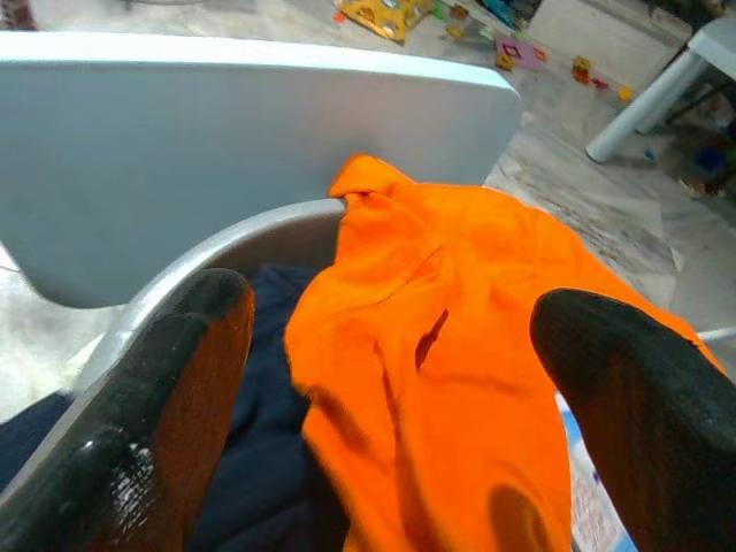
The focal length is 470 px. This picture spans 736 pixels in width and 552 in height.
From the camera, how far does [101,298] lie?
34.8cm

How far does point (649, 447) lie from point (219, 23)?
5.245ft

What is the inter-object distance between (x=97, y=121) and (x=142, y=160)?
1.29 inches

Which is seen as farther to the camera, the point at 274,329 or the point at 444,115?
the point at 444,115

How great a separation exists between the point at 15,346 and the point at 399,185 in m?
0.746

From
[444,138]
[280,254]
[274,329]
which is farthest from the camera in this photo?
[444,138]

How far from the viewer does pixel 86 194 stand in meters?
0.277

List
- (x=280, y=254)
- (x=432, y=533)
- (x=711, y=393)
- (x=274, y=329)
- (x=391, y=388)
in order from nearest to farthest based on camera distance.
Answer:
(x=711, y=393), (x=432, y=533), (x=391, y=388), (x=274, y=329), (x=280, y=254)

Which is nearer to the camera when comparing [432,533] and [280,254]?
[432,533]

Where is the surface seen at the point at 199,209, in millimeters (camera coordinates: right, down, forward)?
(-119, -45, 319)

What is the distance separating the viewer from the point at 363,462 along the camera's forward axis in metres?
0.157

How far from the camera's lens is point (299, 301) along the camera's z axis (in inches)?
9.04

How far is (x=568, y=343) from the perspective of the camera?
89mm

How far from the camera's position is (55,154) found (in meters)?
0.250

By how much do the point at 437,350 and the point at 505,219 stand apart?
0.430ft

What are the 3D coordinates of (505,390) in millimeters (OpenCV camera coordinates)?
(52, 45, 182)

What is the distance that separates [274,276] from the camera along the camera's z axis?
0.248 m

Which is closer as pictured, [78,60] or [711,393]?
[711,393]

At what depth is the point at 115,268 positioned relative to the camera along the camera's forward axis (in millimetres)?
330

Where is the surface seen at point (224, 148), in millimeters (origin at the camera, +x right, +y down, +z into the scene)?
(-92, -79, 288)

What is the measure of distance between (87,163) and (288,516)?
0.223 meters

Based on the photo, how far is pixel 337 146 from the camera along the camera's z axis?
1.054 ft
